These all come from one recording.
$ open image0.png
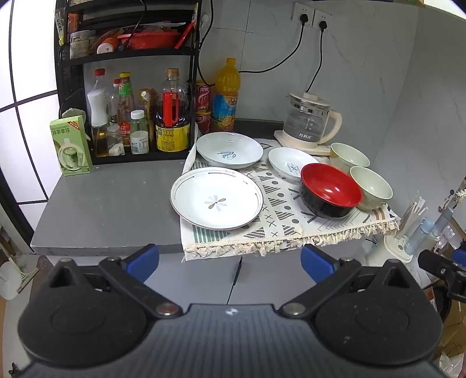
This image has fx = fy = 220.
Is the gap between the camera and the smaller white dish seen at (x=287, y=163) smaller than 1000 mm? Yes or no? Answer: yes
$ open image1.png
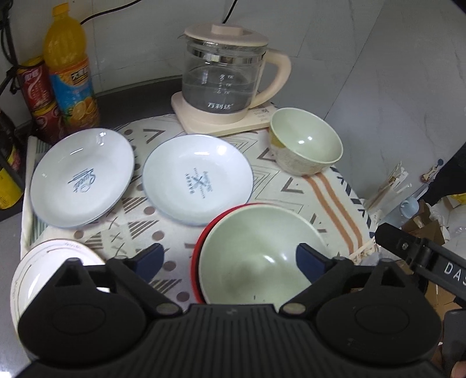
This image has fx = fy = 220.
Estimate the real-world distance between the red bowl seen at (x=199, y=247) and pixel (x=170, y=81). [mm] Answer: 402 mm
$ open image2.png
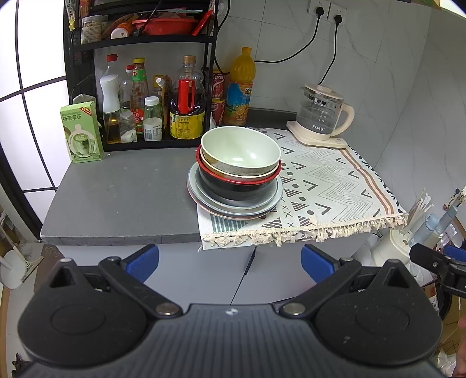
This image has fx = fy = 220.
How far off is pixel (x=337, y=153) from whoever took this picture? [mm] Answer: 691 mm
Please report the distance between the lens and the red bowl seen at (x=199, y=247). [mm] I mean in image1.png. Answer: 210 mm
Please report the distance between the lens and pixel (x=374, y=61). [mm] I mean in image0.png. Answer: 691 mm
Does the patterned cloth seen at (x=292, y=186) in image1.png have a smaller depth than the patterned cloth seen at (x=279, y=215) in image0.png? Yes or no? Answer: yes
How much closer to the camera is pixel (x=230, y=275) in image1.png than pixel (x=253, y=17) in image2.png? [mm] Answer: 270 mm
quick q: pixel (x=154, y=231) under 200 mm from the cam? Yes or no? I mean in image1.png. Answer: no
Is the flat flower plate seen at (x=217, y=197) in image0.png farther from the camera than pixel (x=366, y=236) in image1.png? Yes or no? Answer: yes
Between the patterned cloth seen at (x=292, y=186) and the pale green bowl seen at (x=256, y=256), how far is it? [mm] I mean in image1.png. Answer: 155 mm
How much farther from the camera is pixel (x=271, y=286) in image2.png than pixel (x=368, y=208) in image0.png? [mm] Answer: 211 mm
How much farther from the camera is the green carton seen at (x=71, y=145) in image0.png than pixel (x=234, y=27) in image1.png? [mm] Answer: 143 mm
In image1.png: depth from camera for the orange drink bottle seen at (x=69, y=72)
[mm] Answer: 235 mm
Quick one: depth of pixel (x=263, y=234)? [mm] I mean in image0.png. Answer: 421 mm
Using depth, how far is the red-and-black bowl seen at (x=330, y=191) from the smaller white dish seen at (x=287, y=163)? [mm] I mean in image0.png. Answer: 171 mm
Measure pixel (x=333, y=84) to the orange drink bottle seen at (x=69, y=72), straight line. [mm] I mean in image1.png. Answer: 912 mm
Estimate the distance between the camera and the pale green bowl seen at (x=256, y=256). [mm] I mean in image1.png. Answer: 275 mm
